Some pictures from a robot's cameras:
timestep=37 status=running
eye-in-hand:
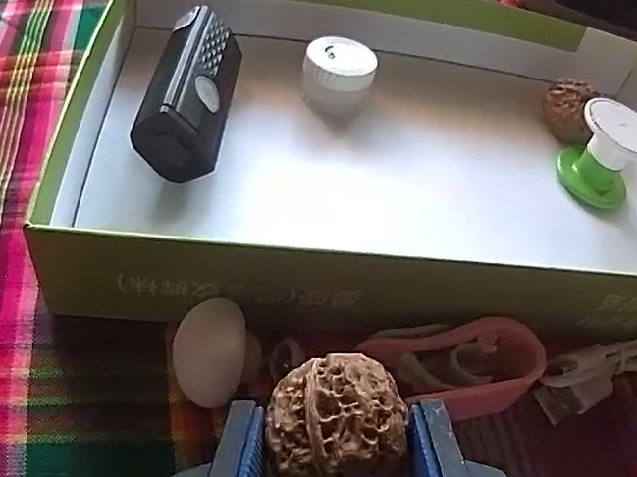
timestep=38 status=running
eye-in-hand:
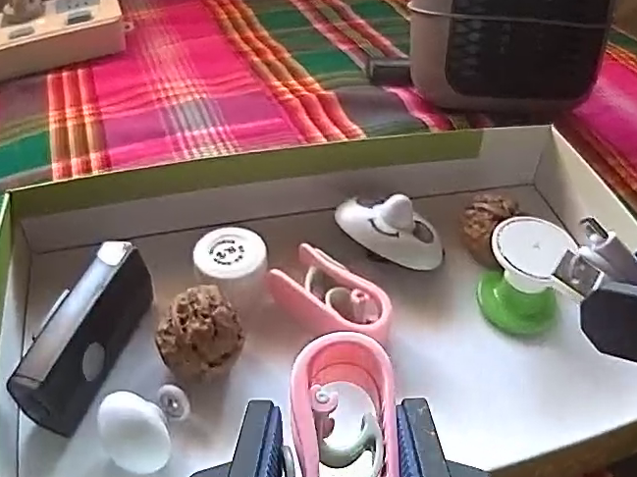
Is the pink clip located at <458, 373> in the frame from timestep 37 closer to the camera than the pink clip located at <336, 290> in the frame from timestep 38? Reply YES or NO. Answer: YES.
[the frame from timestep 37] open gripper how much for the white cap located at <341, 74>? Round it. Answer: 1 inch.
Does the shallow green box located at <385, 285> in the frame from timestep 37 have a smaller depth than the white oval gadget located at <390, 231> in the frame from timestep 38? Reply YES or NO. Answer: YES.
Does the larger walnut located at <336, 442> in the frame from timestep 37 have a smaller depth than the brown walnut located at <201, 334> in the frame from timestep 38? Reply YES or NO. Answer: YES.
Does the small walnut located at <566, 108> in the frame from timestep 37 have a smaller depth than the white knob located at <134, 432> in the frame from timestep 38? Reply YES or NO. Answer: NO.
